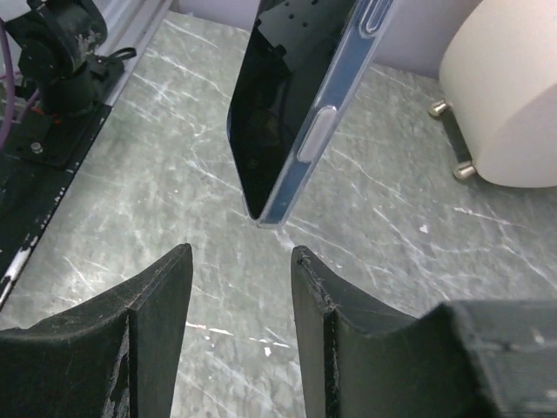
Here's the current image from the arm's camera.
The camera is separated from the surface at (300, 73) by 113 millimetres.
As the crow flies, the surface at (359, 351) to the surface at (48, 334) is 50 millimetres.
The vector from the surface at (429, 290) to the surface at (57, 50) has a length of 477 millimetres.
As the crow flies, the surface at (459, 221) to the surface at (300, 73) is 469 millimetres.
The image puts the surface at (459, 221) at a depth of 516 millimetres.
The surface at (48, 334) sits 60 millimetres from the camera.
